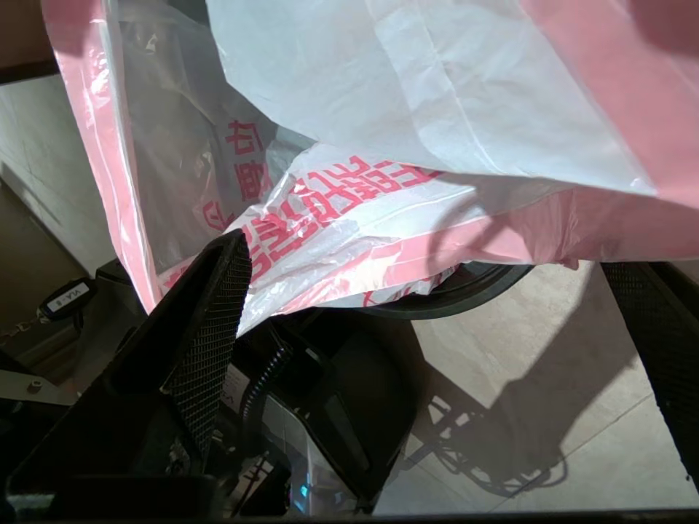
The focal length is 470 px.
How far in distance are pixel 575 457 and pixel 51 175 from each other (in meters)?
1.08

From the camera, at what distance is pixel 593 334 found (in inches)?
21.13

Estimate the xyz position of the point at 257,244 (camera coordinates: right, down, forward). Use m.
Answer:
(-0.049, -0.010, 0.264)

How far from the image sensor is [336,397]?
1.785ft

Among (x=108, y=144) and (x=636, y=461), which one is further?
(x=636, y=461)

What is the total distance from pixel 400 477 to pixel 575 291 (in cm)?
58.8

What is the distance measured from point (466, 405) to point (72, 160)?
0.82 m

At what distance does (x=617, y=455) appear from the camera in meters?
0.59

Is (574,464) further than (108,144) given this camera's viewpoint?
Yes

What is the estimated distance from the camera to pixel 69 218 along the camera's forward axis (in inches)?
41.57

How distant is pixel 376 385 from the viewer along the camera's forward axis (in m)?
0.67

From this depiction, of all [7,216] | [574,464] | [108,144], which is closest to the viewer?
[108,144]

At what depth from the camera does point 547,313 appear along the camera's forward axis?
55.9 centimetres

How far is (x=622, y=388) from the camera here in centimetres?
54.8

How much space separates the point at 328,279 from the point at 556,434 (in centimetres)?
54.3

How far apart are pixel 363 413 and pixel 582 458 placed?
0.32 m

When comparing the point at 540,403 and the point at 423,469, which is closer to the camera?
the point at 540,403

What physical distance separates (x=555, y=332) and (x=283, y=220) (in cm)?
43.3

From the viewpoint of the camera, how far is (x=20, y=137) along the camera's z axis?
39.67 inches

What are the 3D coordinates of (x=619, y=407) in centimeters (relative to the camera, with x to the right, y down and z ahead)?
(34.1, 18.4, 56.2)

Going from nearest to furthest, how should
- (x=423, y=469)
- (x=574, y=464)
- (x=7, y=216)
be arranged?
1. (x=574, y=464)
2. (x=423, y=469)
3. (x=7, y=216)

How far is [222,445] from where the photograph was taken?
0.58 metres

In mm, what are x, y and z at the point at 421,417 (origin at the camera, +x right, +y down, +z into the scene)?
(124, 265, 796)
